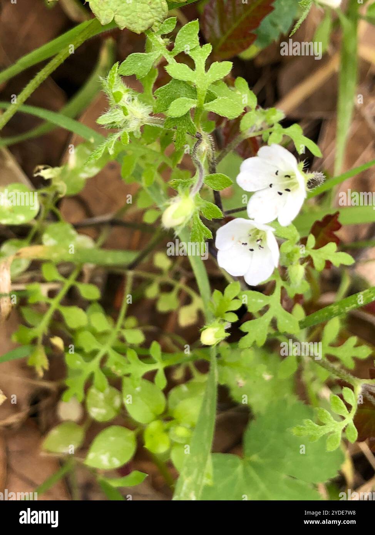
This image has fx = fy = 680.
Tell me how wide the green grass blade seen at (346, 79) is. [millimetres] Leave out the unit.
3
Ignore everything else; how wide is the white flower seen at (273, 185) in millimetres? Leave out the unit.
12
